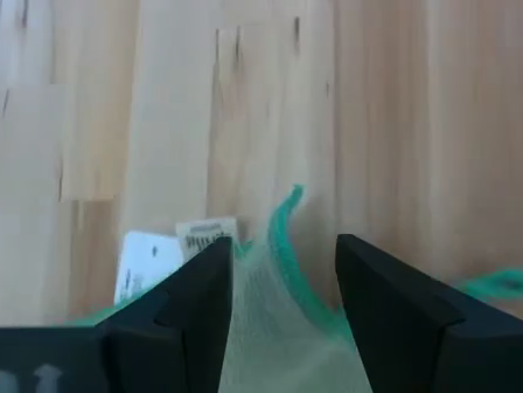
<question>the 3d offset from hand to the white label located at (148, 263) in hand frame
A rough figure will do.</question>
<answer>left: 0.05m, down: 0.03m, forward: 0.05m</answer>
